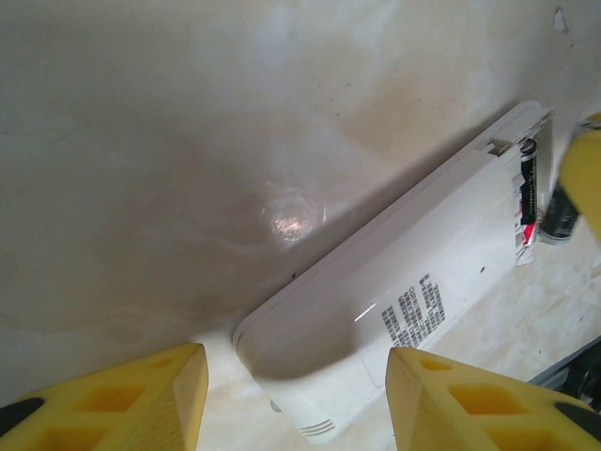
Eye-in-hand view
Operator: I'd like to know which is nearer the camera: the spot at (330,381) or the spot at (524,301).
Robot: spot at (330,381)
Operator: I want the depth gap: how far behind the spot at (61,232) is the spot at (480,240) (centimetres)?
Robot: 4
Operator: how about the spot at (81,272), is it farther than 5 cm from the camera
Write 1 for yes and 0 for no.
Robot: 1
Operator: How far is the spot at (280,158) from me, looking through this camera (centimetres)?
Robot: 9
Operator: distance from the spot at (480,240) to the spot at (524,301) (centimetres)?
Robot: 10
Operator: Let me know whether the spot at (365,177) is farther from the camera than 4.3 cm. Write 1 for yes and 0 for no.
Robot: 1
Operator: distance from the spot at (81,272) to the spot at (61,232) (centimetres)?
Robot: 1
